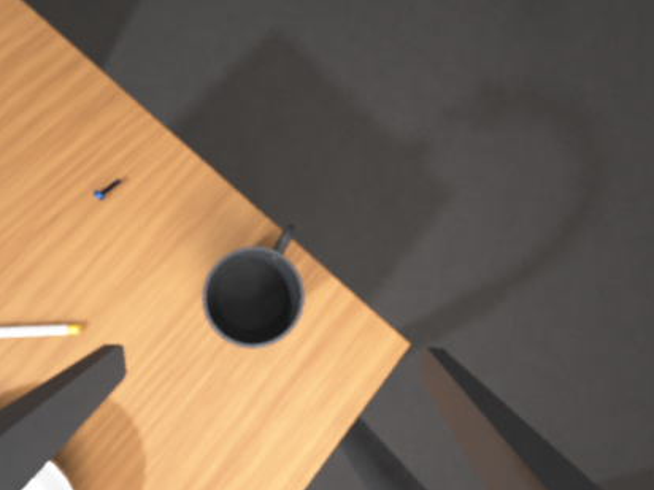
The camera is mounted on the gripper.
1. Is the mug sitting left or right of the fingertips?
left
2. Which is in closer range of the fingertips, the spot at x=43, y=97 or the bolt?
the bolt
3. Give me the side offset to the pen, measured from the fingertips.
left by 25.9 centimetres
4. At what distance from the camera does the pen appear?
31.2 centimetres
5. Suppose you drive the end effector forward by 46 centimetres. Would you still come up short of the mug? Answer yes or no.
no
